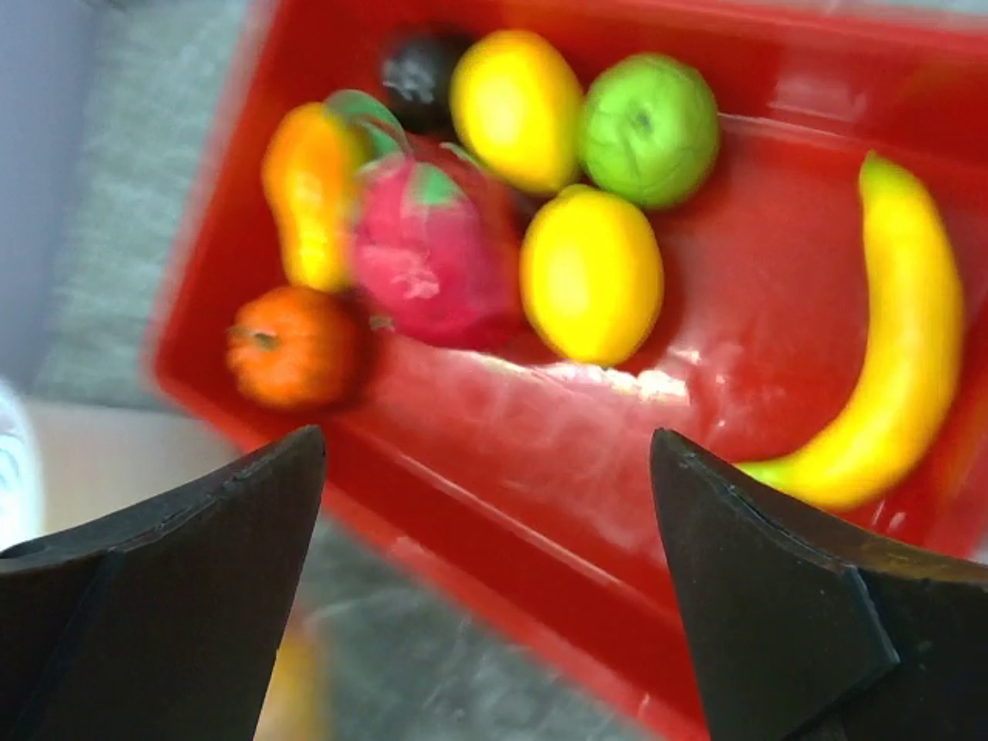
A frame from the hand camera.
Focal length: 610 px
Question: To carry something from the banana over to the yellow lemon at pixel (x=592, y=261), which direction in the camera image does the arm travel, left or right? Return JSON.
Answer: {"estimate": "left"}

Question: If the dragon fruit at pixel (x=434, y=230) were shoved sideways into the banana, which side of the dragon fruit at pixel (x=434, y=230) would take the hit, left or right, as the camera sees it? Return JSON.
Answer: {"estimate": "right"}

Question: If the aim is to nudge the dragon fruit at pixel (x=434, y=230) so it ends up nearer the green fruit at pixel (x=650, y=127), should the gripper contact the dragon fruit at pixel (x=434, y=230) on its right or left side from the camera's perspective? Return JSON.
Answer: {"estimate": "left"}

Question: If someone viewed this photo upside down, would the dragon fruit at pixel (x=434, y=230) look lower than the banana to them? Return JSON.
Answer: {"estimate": "yes"}

Question: Pulling the green fruit at pixel (x=650, y=127) to centre it in the picture: is the trailing edge its right or left side? Return JSON.
Answer: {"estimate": "right"}

Question: If the picture were mirrored top-to-bottom, would the banana then sit nearer the bottom edge than the dragon fruit at pixel (x=434, y=230)? Return JSON.
Answer: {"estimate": "no"}

